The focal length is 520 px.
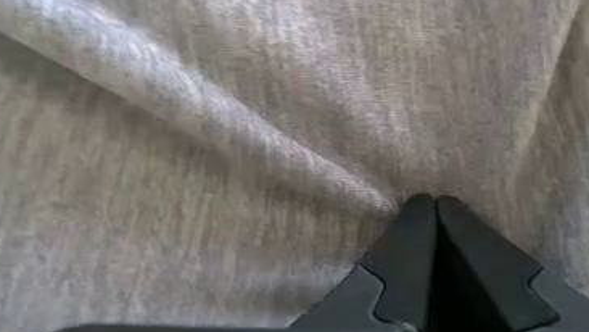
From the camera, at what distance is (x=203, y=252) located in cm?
10.1

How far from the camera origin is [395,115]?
10.5cm

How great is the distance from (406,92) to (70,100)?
0.063m

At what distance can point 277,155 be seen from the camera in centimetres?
10.0

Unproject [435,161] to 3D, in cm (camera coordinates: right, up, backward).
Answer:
(3.0, 0.1, -10.7)

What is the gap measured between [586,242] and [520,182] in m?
0.018

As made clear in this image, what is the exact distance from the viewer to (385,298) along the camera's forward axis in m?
0.064

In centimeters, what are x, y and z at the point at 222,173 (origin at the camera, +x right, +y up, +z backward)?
(-1.3, -0.1, -10.1)

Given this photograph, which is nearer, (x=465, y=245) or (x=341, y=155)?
(x=465, y=245)

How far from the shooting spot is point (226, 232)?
0.102 metres

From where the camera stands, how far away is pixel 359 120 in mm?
104

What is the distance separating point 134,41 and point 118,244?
36 millimetres

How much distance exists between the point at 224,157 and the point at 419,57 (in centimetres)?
4.5

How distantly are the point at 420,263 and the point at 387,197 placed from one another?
0.108 ft

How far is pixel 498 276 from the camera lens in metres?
0.068

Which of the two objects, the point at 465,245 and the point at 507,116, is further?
the point at 507,116

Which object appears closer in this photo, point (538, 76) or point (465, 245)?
point (465, 245)

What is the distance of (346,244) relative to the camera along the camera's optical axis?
105mm

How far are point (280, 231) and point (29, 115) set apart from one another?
0.049m

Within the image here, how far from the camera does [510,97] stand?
0.103 meters

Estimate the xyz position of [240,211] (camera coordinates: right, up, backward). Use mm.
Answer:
(-10, -9, -102)
